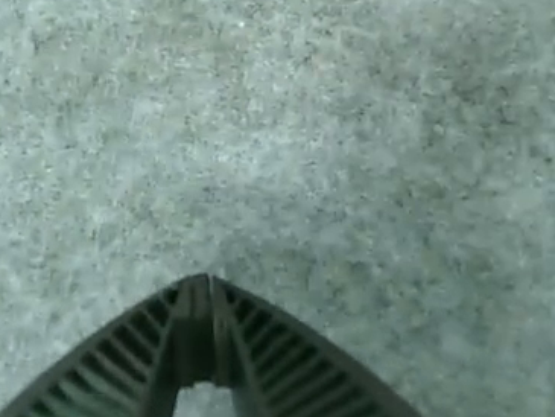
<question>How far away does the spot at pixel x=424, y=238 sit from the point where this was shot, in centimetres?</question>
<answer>15.3 cm</answer>
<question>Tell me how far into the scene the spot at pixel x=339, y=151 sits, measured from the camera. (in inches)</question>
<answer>6.2 in</answer>
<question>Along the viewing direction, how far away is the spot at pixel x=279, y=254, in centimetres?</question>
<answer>15.2 cm</answer>
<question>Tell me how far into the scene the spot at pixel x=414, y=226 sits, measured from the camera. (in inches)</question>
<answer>6.0 in</answer>
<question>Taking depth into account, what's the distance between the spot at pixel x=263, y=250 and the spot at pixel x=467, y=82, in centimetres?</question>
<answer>6.2 cm</answer>
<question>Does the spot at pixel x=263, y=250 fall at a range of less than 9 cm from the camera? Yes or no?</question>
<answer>no</answer>
